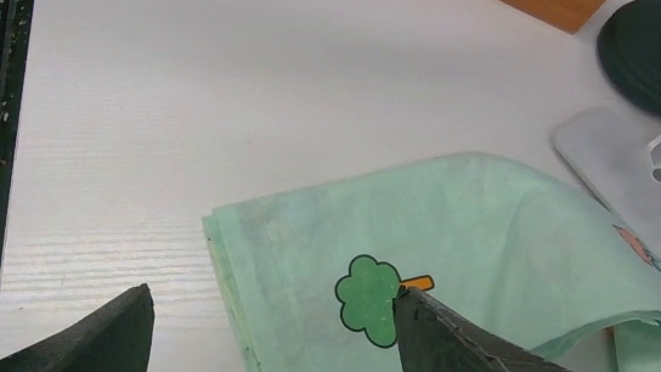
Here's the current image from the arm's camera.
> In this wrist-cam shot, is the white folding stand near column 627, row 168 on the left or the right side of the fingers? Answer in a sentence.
Relative to my fingers, the white folding stand near column 627, row 168 is on my right.
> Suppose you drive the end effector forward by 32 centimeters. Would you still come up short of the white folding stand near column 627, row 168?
no
